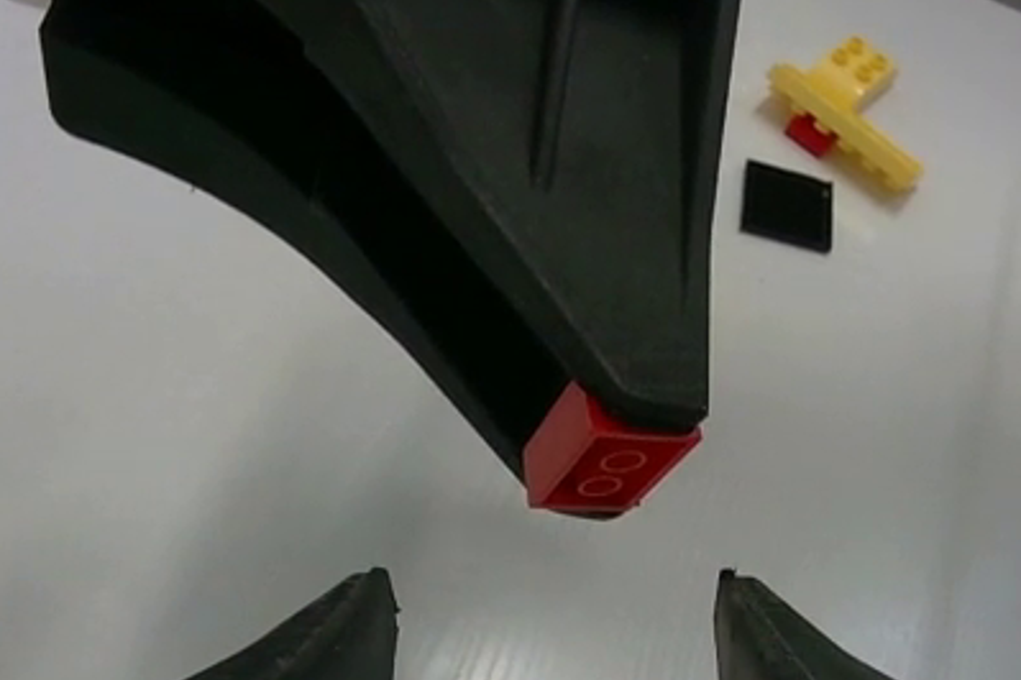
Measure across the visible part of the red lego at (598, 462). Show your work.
Physical size ≈ 1.8 cm
Endpoints: (532, 438), (654, 483)
Size in pixels = √((654 - 532)² + (483 - 438)²) = 130 px
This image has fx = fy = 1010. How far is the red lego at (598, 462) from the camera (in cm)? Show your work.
Depth = focal length · physical size / size in pixels = 1010 · 1.8 / 130 = 14.0 cm
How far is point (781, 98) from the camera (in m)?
0.55
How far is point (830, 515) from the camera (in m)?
0.42
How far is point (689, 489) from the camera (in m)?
0.42
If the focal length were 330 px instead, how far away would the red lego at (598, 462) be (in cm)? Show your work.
Depth = focal length · physical size / size in pixels = 330 · 1.8 / 130 = 4.6 cm
